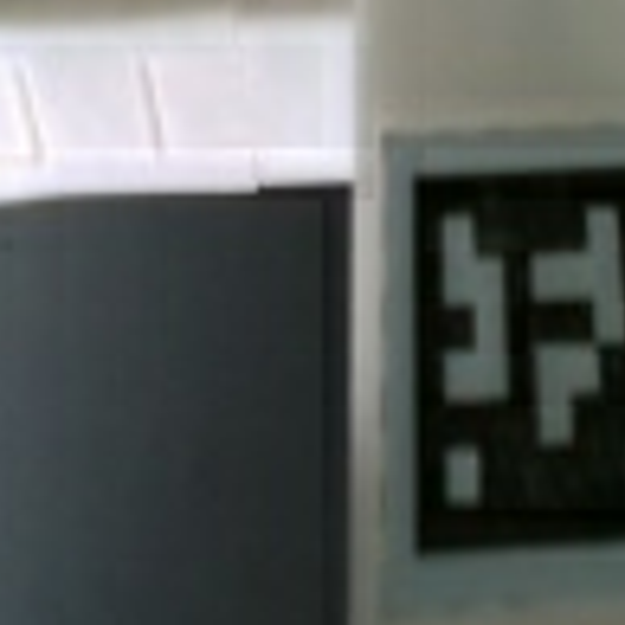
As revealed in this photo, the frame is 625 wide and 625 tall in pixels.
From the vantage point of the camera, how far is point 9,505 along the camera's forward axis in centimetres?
27.2

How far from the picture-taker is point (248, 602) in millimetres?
280

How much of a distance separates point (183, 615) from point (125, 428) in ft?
0.14

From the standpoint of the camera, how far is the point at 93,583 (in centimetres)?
28.2

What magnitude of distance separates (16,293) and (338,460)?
0.07 metres

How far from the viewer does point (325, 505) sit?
0.855ft

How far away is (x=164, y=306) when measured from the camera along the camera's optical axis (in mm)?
236

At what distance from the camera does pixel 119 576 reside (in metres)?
0.28

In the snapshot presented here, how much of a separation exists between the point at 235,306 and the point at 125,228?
0.082ft

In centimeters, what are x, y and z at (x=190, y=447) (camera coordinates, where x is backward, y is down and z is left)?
(-25.6, 1.8, 2.9)

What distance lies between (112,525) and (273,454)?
45mm

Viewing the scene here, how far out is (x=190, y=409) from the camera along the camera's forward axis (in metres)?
0.25

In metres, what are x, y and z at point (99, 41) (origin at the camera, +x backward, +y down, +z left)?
(-0.167, -0.024, 0.033)

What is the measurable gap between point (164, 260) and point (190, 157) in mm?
58

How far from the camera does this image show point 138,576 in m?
0.28

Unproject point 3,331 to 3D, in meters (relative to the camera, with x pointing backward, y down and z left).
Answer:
(-0.245, 0.002, 0.068)

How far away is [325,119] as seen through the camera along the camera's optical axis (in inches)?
6.60
